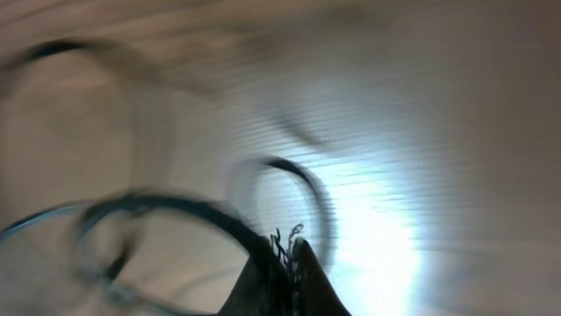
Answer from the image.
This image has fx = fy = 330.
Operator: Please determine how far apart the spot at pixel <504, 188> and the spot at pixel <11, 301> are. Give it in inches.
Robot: Estimated: 22.8 inches.
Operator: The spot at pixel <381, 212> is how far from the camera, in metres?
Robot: About 0.226 metres from the camera.
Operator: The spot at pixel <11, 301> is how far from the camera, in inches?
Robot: It's roughly 17.1 inches from the lens.
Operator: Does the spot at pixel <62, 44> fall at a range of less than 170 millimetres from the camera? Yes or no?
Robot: no
